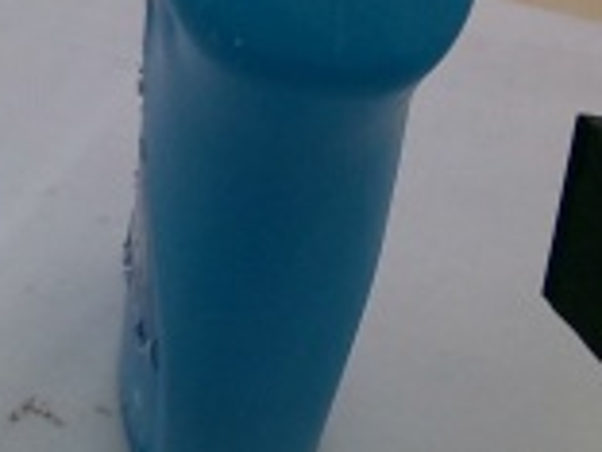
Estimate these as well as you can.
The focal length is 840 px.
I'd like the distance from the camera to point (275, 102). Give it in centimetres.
approximately 12.1cm
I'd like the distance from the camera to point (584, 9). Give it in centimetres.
approximately 45.5cm
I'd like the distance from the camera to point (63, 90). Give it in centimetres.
approximately 32.0cm
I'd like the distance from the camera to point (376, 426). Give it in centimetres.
approximately 24.8cm
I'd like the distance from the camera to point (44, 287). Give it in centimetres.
approximately 25.5cm
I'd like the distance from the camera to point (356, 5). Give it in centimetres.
approximately 11.4cm
